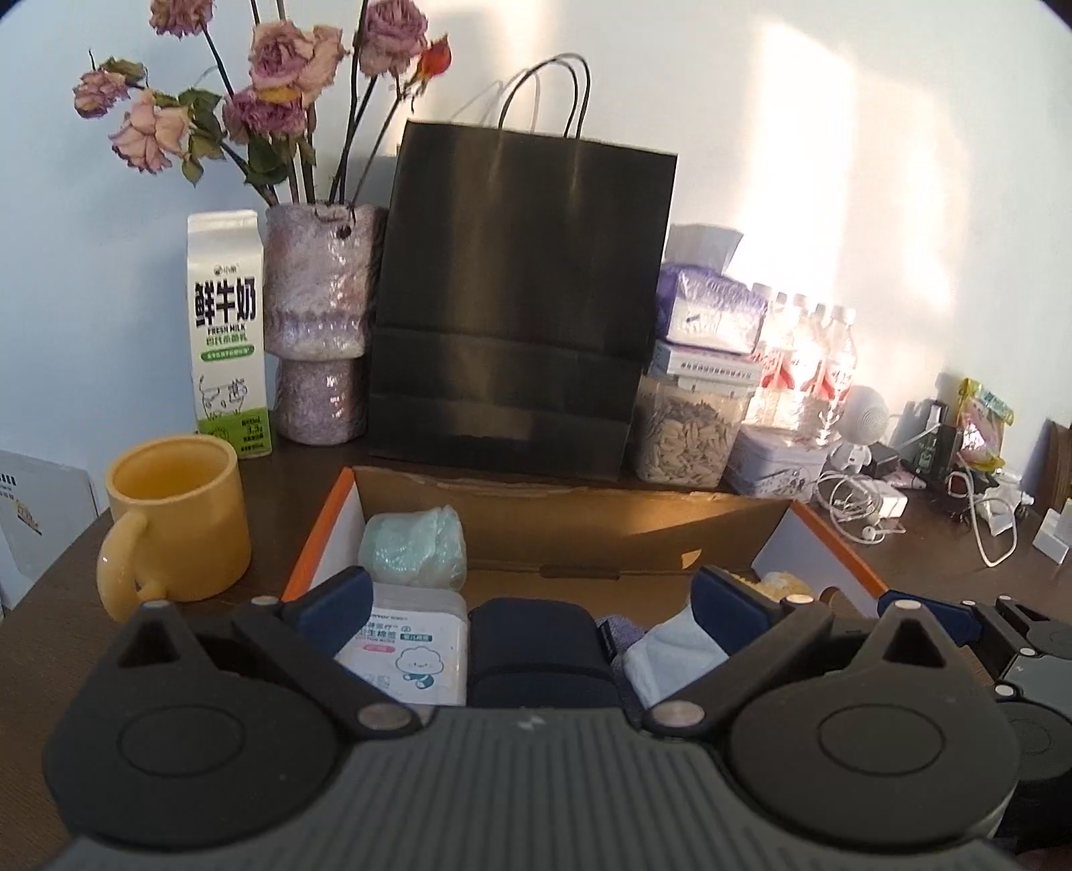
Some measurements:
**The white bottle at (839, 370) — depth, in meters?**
0.545 meters.

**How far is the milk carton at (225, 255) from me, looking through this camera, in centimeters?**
34.6 centimeters.

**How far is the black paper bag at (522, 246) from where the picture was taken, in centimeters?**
42.1 centimeters.

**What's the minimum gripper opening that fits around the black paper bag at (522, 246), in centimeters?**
25.1 centimeters.

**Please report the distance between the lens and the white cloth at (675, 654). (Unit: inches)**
9.1 inches.

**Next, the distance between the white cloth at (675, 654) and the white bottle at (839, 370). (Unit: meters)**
0.491 meters.

